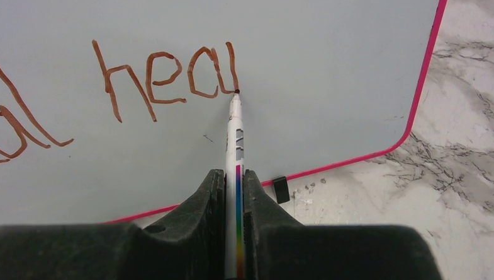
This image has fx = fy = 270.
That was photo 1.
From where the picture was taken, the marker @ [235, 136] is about 15.9 cm away.
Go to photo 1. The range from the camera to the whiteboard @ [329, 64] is 19.1 cm.
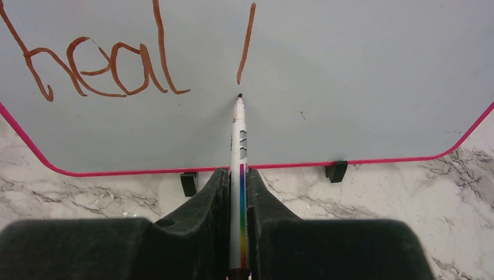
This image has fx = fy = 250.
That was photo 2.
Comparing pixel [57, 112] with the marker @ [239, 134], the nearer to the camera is the marker @ [239, 134].
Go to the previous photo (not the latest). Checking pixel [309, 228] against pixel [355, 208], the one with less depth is pixel [309, 228].
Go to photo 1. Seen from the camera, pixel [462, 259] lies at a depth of 26.9 cm.
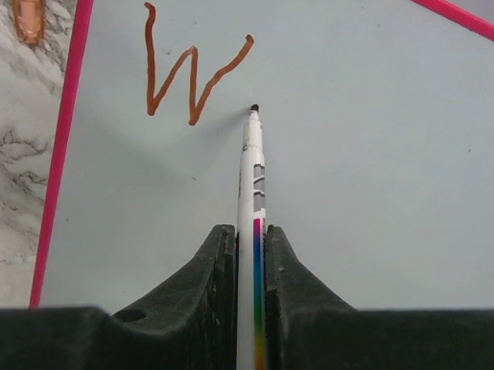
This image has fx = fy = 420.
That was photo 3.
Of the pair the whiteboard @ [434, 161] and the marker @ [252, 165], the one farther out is the whiteboard.
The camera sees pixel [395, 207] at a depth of 24.3 cm.
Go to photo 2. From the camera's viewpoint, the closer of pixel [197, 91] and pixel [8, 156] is pixel [197, 91].
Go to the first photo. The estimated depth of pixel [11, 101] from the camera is 17.3 cm.
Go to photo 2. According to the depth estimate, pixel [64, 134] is 21.7 cm from the camera.
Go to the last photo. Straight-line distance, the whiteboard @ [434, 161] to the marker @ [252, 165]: 11.8 cm.
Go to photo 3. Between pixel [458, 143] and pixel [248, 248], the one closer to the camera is pixel [248, 248].
